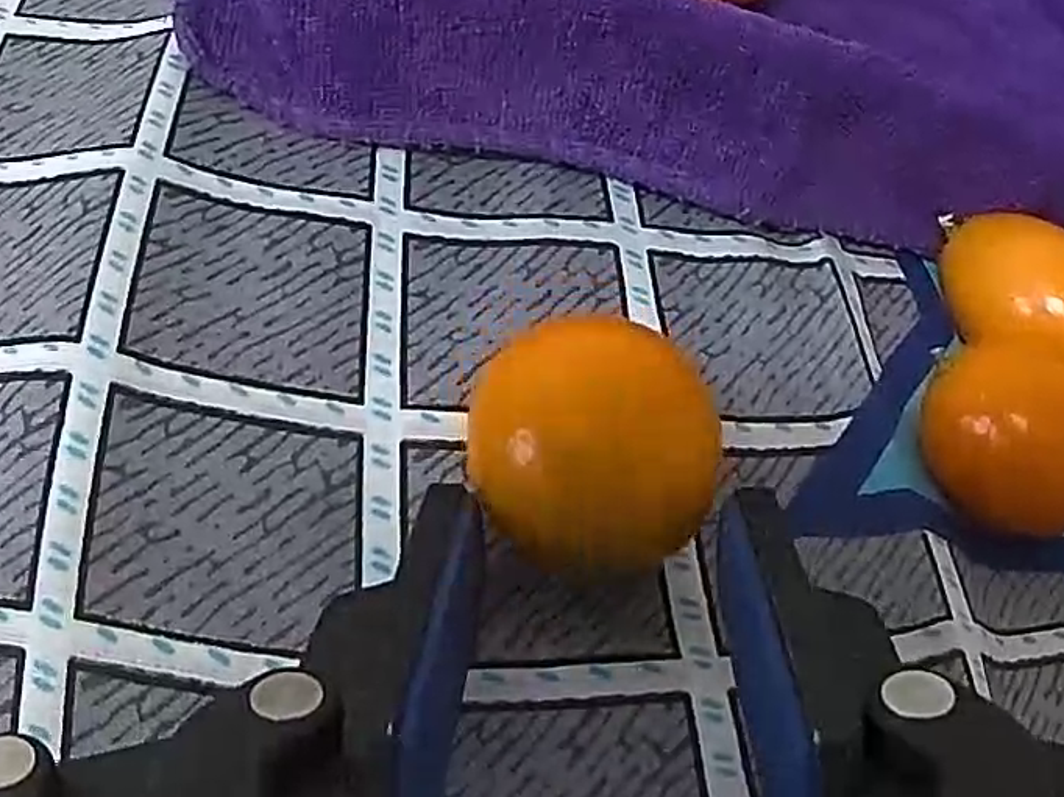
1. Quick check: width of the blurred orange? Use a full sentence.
The true width of the blurred orange is 3 cm.
